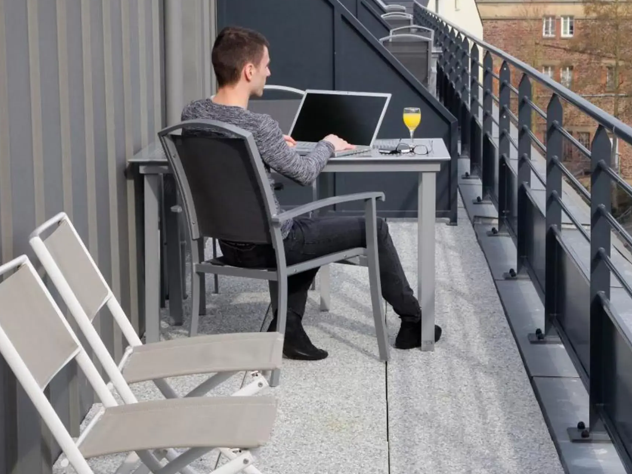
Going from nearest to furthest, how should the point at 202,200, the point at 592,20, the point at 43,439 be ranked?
the point at 43,439, the point at 202,200, the point at 592,20

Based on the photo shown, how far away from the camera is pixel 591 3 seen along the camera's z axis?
6765cm

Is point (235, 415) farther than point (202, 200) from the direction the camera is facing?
No

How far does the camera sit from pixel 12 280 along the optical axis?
3.53 m

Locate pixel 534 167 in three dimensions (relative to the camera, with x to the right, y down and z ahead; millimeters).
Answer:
(1132, -362, 6983)

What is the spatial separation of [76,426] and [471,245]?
401 centimetres

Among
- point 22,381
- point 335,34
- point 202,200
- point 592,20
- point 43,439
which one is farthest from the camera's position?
point 592,20

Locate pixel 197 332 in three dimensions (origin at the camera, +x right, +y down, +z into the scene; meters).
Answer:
(-0.52, 0.42, 5.97)

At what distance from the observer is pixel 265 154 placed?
532 cm

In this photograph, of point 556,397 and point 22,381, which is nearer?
point 22,381

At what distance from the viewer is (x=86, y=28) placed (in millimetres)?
5051

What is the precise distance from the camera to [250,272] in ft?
17.7

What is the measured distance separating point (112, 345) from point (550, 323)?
189cm

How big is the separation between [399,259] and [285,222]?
151 centimetres

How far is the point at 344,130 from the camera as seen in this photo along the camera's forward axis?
6.29 metres

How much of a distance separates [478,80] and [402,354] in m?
5.09

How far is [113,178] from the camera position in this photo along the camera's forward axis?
18.1ft

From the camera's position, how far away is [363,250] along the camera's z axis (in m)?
5.65

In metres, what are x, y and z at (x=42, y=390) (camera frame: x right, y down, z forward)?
(-0.70, 0.40, 3.53)

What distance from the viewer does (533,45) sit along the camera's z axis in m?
69.9

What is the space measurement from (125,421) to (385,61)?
6.09 m

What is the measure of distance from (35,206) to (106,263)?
3.77 feet

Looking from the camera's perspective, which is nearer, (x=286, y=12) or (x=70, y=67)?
(x=70, y=67)
